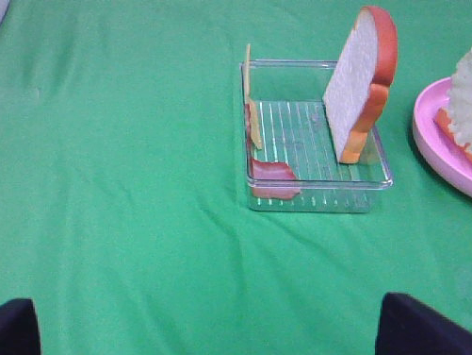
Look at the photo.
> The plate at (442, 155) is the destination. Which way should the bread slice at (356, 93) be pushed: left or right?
right
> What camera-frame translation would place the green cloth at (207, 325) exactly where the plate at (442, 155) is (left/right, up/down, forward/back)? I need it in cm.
23.8 cm to the right, 14.9 cm up, 9.2 cm forward
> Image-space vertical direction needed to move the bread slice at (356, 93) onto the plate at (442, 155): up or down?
down
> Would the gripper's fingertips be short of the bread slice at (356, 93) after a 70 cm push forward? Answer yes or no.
no
